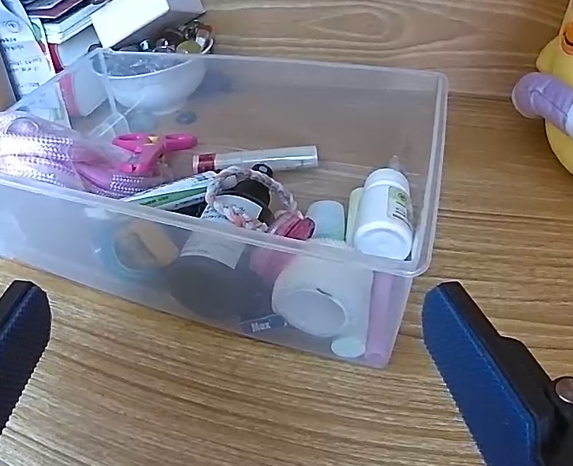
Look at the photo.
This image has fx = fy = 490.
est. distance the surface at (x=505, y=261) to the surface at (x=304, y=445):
14.9 cm
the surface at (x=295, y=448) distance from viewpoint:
18.9 cm
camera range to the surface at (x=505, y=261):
25.6 cm
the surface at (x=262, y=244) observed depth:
17.6 cm
